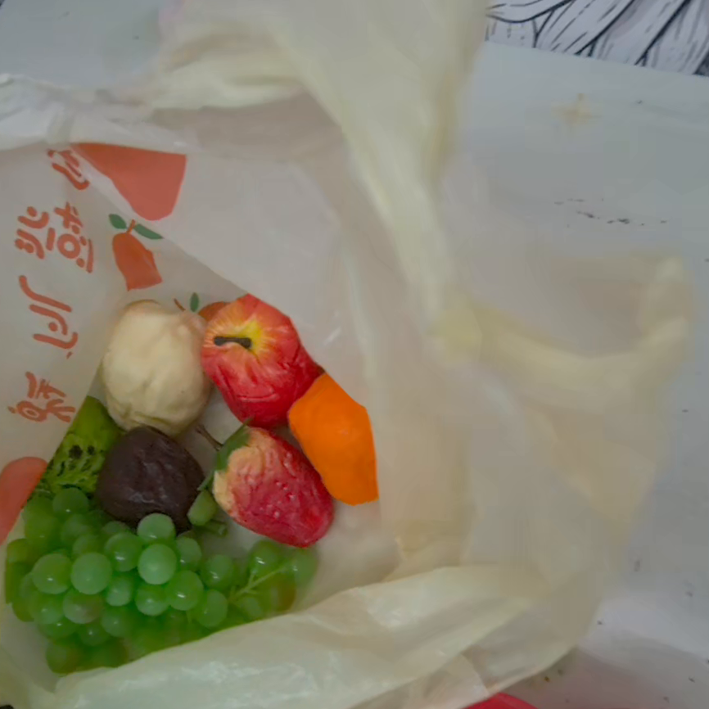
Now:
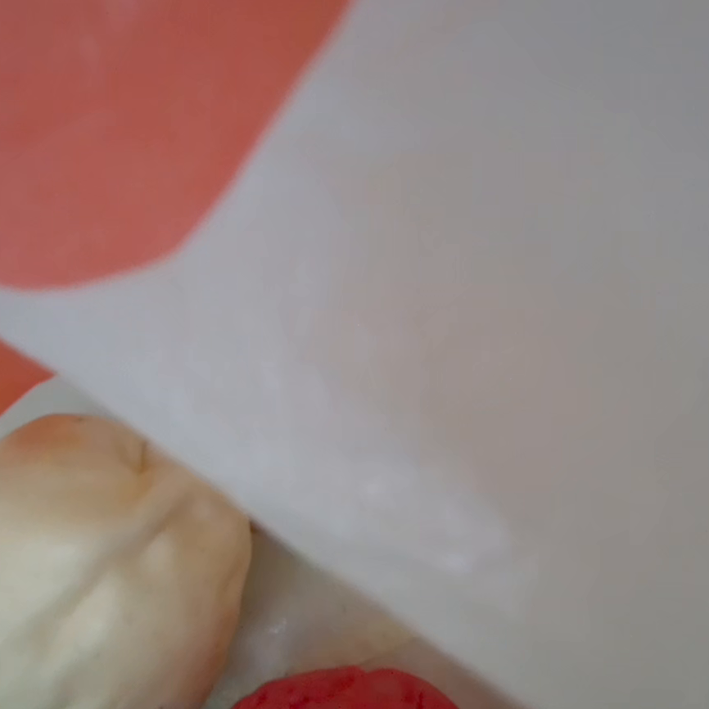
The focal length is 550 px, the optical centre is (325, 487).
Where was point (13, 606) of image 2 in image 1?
[140, 343]
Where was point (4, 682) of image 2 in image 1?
[135, 371]
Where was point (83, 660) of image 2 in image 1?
[162, 364]
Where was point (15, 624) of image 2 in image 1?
[140, 349]
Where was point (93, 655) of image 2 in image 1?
[165, 362]
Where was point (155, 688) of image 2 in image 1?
[184, 383]
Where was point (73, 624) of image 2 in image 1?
[159, 350]
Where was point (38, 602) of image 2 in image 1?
[148, 342]
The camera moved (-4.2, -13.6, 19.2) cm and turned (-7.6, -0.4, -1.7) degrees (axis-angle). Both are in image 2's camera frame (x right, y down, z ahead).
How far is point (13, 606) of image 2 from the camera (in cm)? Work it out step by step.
Match in image 1: (140, 343)
Lens distortion: small, but non-square pixels can throw off triangulation
Estimated depth ≈ 9.7 cm
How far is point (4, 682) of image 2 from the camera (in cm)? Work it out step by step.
Match in image 1: (135, 371)
Lens distortion: small, but non-square pixels can throw off triangulation
Estimated depth ≈ 10.0 cm
